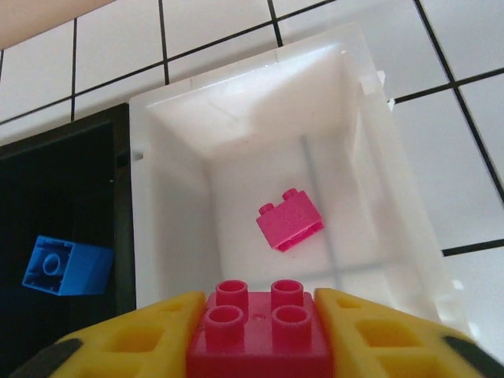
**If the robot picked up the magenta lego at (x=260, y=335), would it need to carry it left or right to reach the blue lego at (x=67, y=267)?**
left

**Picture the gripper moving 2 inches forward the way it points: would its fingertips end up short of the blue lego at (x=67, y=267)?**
yep

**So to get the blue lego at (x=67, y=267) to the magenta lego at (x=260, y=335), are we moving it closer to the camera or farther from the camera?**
closer

